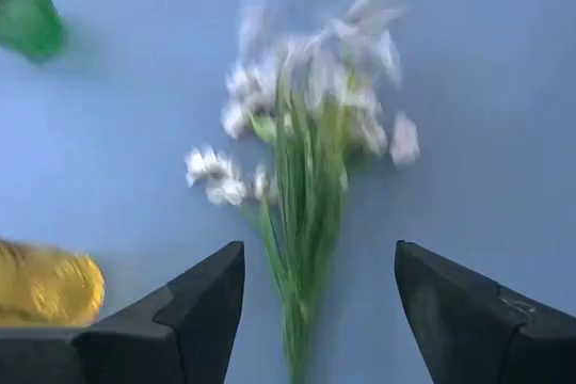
Q: up/down in my cam frame to face the green vase @ <17, 22>
A: up
Q: How far ahead of the fingertips, along the gripper's axis, is the green vase @ <17, 22> (centimetres)? Leave out the unit.
A: 24
Q: Which way is the green vase @ <17, 22>, left or right of the gripper jaws?
A: left
